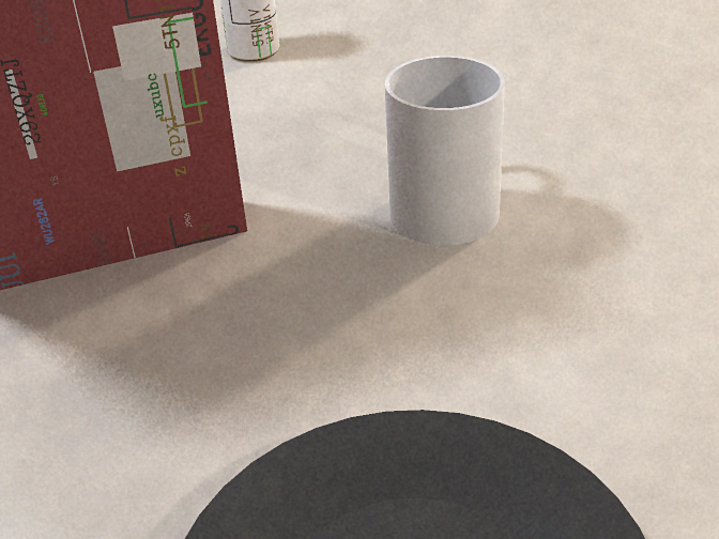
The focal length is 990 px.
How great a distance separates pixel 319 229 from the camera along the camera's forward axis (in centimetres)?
75.2

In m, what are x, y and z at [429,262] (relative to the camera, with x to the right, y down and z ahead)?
(0.051, -0.005, 0.711)

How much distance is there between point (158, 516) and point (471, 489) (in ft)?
0.560

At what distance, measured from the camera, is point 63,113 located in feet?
2.141

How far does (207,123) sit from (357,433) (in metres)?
0.257

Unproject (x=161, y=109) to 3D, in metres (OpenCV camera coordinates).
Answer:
(-0.134, -0.108, 0.673)

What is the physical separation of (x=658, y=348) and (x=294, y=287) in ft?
0.822

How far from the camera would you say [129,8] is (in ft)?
2.059

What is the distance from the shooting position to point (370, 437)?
0.557 metres

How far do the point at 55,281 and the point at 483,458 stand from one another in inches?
13.67

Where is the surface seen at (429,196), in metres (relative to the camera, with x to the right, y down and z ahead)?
(0.050, -0.052, 0.703)

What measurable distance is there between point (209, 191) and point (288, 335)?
0.443ft

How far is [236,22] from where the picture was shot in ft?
3.159

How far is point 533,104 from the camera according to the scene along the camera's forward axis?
2.929ft

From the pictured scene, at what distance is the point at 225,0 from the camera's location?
955 millimetres

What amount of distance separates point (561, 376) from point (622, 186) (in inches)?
9.03

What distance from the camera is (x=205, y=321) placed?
2.205 feet

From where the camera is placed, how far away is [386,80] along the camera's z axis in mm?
697
